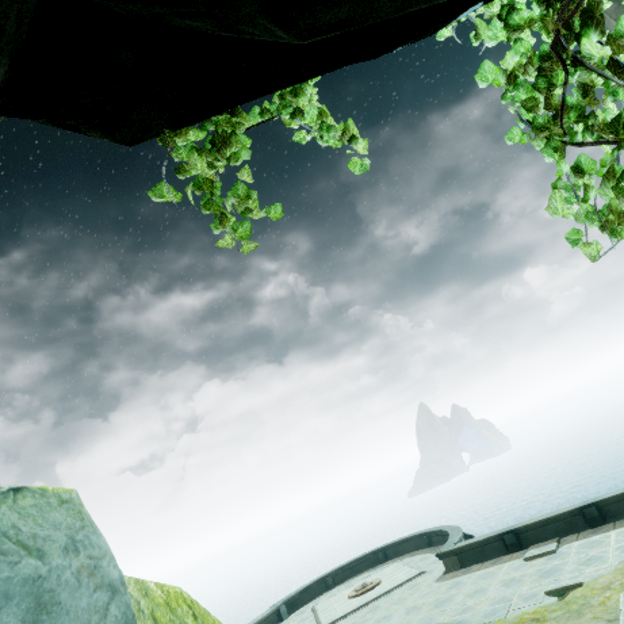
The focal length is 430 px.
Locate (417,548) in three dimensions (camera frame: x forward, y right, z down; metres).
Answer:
(28.56, 7.01, 14.97)

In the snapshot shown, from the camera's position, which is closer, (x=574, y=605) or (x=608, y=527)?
(x=574, y=605)

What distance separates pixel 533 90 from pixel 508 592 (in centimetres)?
1791

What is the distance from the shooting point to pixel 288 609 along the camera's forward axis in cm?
2806

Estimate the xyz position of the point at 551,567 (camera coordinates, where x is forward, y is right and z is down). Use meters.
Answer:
(15.51, 8.70, 9.08)

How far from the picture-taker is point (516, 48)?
8.25 feet

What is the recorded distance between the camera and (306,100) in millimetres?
2836

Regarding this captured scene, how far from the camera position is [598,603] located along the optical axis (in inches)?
410

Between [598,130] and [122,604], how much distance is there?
369 centimetres

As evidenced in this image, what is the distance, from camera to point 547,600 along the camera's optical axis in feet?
42.9

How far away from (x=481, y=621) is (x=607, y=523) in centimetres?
740

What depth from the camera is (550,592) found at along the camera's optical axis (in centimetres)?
1224

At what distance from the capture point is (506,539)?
1919 centimetres

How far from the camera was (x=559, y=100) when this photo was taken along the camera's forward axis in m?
2.31

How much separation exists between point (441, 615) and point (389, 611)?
4.05m

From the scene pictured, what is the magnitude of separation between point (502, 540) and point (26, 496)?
859 inches

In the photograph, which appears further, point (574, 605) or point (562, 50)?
point (574, 605)

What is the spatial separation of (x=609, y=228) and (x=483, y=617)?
15799 mm

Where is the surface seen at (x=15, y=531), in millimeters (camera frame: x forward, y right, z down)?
(2218, -1321, 975)

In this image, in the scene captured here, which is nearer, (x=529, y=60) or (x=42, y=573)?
(x=42, y=573)

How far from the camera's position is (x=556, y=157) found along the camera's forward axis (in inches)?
94.5

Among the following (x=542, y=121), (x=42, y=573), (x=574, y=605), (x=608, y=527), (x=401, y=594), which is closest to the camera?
(x=42, y=573)

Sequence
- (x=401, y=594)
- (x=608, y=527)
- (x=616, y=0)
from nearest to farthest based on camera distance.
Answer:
(x=616, y=0)
(x=608, y=527)
(x=401, y=594)
